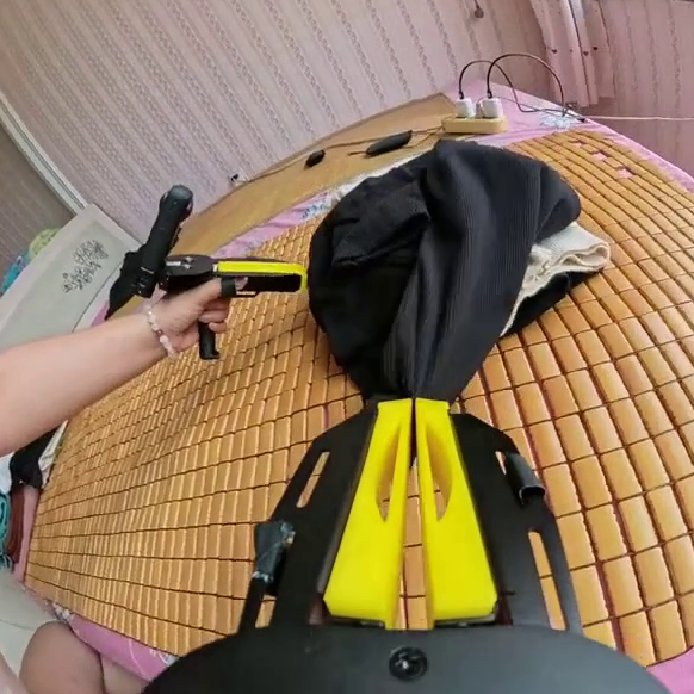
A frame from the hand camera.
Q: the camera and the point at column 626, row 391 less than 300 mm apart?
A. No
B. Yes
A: B
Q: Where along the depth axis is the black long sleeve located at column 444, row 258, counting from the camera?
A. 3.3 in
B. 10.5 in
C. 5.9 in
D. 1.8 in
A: B
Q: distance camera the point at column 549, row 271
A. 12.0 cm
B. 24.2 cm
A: B
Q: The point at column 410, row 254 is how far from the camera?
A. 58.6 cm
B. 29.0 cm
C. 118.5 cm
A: B
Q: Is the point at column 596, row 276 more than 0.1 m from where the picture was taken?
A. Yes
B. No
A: A
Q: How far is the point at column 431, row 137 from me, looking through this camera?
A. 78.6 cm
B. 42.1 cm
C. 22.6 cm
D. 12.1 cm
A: A
